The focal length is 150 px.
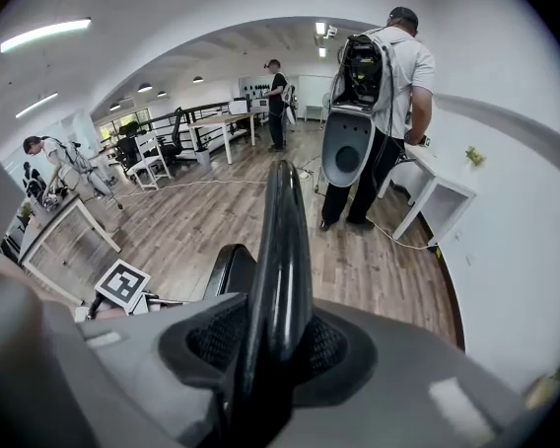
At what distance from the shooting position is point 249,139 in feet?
12.330

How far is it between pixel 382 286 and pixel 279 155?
2.779 metres

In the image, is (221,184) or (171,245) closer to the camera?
(171,245)

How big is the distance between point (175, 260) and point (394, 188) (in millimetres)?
3174

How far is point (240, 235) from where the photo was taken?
1372 millimetres

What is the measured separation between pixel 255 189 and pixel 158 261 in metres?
1.409

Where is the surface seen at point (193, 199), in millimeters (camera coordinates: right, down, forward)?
(-1134, -319, 1752)

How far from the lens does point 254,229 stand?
4.707 ft

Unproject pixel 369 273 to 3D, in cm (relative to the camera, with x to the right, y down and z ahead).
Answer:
(75.0, 41.6, 112.4)

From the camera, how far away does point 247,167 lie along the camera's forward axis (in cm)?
243.8

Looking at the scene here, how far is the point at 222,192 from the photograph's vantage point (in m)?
1.864

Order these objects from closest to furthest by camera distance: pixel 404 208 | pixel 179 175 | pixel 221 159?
pixel 404 208 → pixel 179 175 → pixel 221 159

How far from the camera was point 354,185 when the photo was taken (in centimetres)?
212.9

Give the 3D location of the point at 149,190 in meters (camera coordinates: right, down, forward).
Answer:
(-2.187, -0.555, 1.930)

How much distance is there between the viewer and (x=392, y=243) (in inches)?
53.25

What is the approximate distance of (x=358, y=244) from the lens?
1.340m

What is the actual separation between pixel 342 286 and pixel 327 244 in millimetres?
407

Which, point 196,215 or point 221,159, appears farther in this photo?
point 221,159

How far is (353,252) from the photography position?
1279 mm

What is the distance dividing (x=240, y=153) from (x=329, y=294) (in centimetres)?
306.9

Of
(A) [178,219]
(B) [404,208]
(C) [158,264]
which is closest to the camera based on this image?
(C) [158,264]

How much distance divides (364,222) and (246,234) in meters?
1.233

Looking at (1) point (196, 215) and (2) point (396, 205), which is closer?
(1) point (196, 215)
